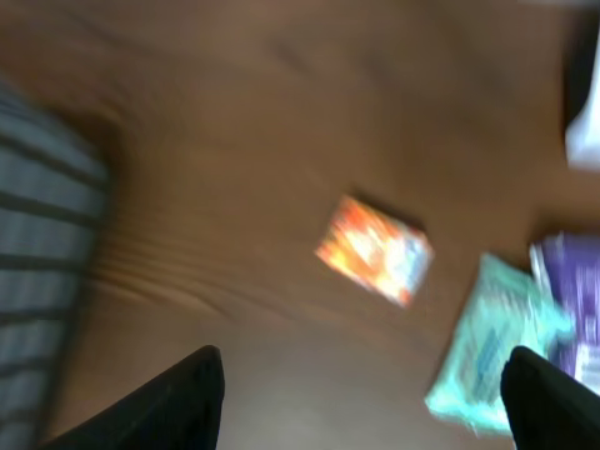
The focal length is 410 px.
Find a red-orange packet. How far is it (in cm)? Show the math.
Position in the image: (373, 248)
Opposite edges: (360, 282), (392, 219)
Size in pixels = √((392 − 360)² + (282 − 219)²) = 71 px
True size ≈ 5.5 cm
Depth = focal length × true size ÷ size in pixels = 410 × 5.5 ÷ 71 = 31.8 cm
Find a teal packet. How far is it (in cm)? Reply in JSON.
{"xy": [511, 318], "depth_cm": 29.8}
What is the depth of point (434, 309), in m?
0.338
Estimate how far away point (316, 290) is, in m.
0.344
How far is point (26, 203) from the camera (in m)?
0.259
